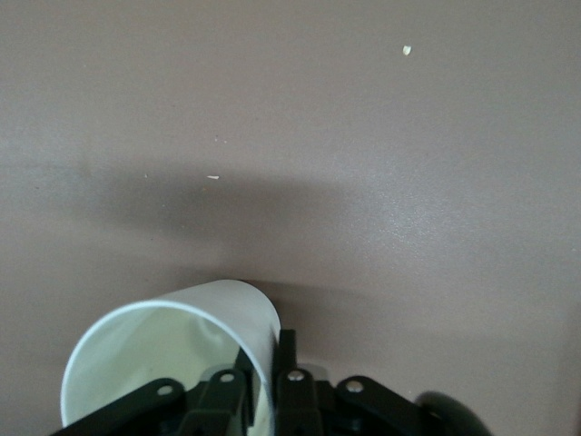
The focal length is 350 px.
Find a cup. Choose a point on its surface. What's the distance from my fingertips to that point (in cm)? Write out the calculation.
Where the fingertips would meet: at (269, 347), depth ≈ 16.4 cm
Cup: at (176, 335), depth ≈ 19.0 cm
Forward = object depth - fingertip depth = 19.0 - 16.4 = 2.6 cm
Right of the fingertips ≈ -5.2 cm
Down from the fingertips ≈ 0.3 cm
Straight-line distance = √(forward² + right² + down²) = √(2.6² + (-5.2)² + 0.3²) = 5.8 cm
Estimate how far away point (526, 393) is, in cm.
18.9
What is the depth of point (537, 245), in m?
0.186
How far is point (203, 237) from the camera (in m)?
0.195
